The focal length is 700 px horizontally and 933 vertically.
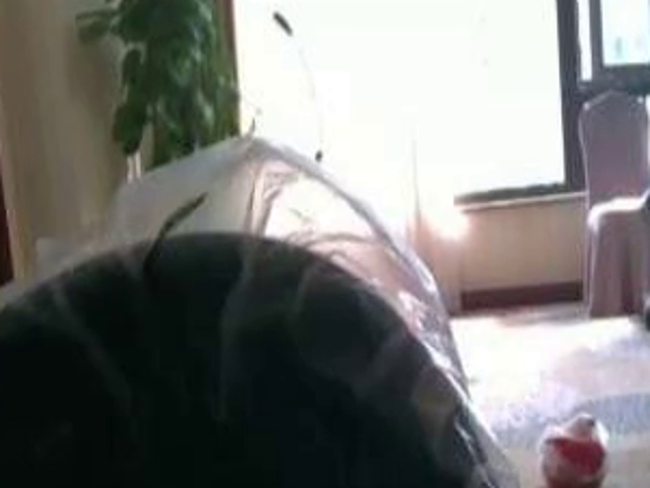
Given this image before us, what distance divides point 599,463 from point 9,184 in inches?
132.58

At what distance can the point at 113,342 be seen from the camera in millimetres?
204

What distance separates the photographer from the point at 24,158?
3934 mm

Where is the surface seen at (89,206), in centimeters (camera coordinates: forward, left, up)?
(377.5, 113.5, 12.8)

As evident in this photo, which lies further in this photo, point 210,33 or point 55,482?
point 210,33

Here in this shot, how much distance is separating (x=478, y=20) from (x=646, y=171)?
1214 mm

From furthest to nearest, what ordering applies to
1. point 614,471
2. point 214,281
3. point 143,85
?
point 143,85, point 614,471, point 214,281

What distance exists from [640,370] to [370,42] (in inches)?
96.20

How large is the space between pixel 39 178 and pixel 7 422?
395.1 centimetres

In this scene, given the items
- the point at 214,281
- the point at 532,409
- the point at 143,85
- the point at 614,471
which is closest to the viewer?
the point at 214,281

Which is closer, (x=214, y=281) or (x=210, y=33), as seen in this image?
(x=214, y=281)

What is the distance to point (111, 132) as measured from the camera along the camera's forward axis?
160.83 inches

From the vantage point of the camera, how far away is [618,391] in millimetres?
2156

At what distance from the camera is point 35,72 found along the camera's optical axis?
3.883 metres

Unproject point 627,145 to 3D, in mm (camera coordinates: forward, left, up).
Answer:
(3732, -1676, 422)

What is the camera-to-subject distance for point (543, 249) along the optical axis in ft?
13.054

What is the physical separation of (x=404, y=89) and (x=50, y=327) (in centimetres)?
410.0

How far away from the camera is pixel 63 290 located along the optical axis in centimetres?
20.4

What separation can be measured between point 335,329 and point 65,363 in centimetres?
7.2

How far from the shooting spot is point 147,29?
12.636 ft

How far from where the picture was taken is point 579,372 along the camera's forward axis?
8.080 ft

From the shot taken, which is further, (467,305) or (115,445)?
(467,305)

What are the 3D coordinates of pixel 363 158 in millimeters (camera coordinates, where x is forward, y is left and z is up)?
(4275, -244, 378)
